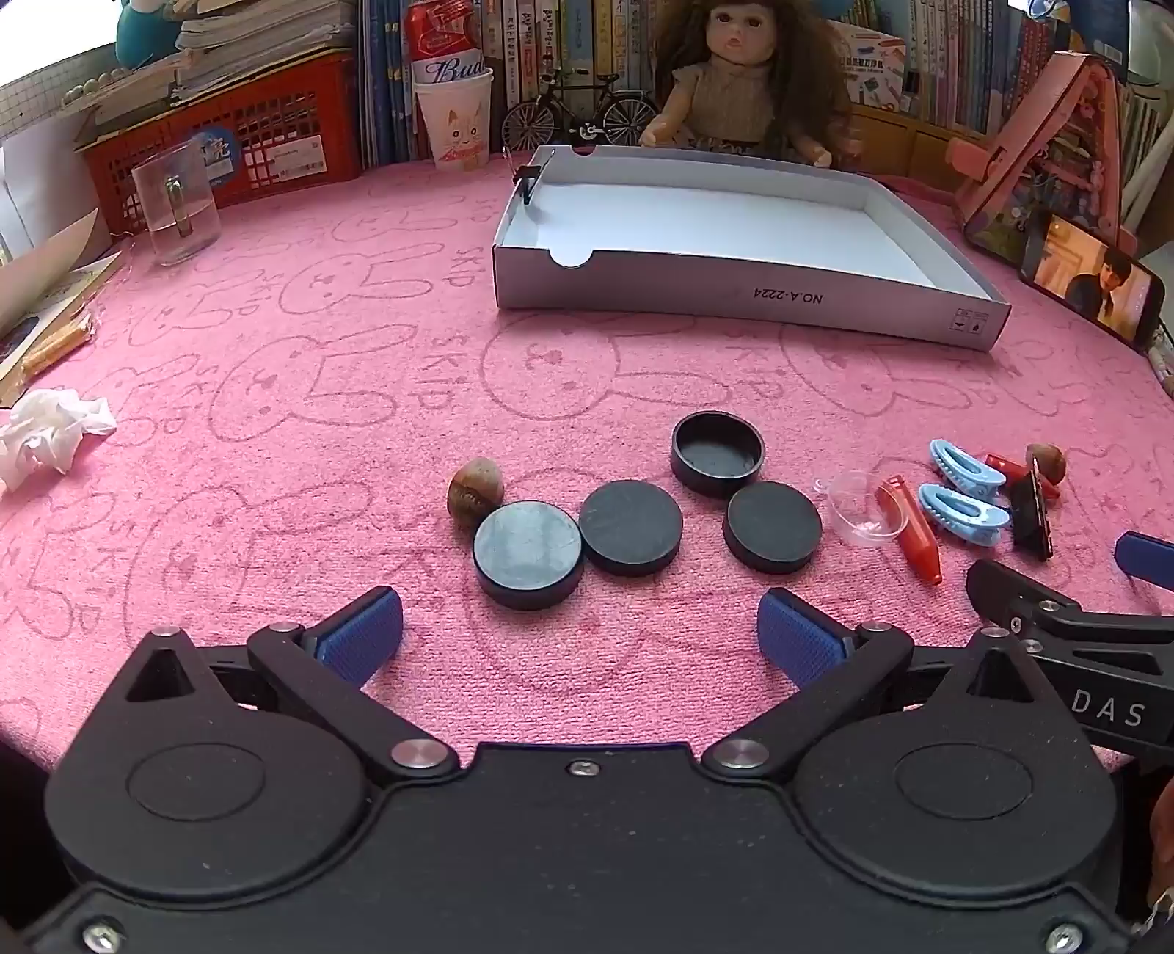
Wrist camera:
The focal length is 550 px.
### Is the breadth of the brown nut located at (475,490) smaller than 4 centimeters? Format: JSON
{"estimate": true}

